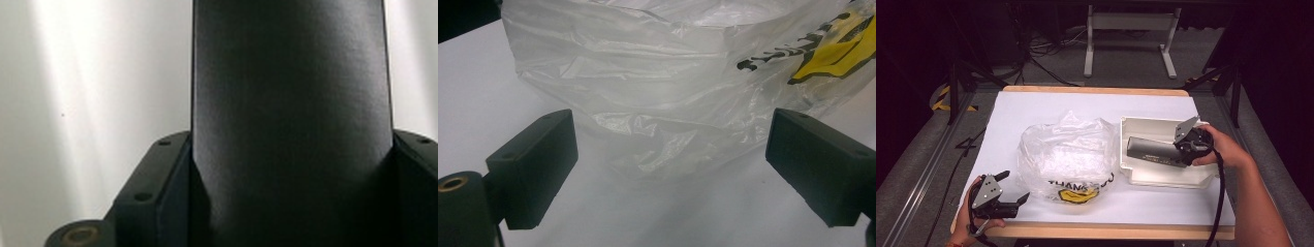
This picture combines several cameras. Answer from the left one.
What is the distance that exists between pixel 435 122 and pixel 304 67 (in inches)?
4.56

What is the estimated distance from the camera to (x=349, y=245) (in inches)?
3.26

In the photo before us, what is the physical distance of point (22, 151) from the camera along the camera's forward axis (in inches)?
6.36

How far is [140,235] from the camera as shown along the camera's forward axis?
0.231 ft

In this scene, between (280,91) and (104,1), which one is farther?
(104,1)

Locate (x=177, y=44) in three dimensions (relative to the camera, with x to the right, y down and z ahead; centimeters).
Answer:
(-1.7, -3.3, 16.8)

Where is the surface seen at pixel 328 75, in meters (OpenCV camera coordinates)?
(0.026, -0.011, 0.091)

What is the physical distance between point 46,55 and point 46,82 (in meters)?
0.011

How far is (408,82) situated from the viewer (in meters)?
0.175

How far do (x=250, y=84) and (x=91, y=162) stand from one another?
94 millimetres

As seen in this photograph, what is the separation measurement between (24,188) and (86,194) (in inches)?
0.93

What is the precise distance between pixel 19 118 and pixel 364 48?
133 mm

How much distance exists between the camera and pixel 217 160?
0.090 metres

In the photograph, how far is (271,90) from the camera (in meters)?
0.092

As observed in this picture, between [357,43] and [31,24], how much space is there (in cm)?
13.0

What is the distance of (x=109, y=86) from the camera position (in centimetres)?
16.5

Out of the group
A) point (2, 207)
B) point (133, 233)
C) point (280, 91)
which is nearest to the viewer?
point (133, 233)

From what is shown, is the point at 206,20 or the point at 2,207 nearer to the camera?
the point at 206,20

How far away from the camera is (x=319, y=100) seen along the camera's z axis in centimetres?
9.0

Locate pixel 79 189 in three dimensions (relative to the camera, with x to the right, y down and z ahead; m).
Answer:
(-0.055, 0.026, 0.161)

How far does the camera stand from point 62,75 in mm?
164

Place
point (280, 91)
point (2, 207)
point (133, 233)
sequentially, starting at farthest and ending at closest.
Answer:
point (2, 207), point (280, 91), point (133, 233)

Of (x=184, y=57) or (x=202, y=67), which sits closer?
(x=202, y=67)
